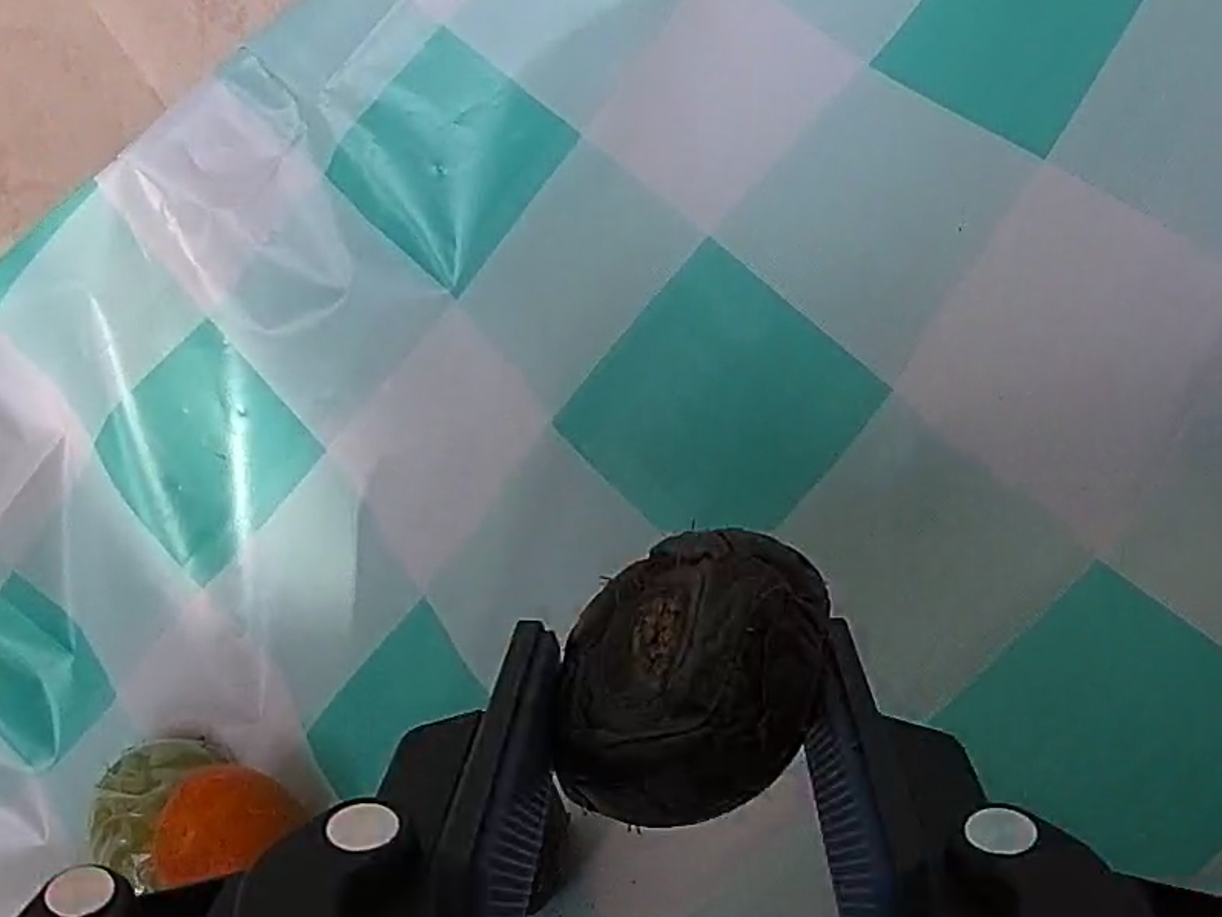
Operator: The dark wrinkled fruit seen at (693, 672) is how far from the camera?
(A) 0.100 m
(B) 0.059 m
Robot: (A)
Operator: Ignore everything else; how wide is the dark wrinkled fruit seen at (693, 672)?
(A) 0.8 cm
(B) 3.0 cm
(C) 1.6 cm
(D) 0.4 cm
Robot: (B)
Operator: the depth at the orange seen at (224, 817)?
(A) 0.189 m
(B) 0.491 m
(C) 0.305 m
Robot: (A)
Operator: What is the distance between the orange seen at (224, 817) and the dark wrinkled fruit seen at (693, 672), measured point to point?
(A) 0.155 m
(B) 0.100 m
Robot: (A)
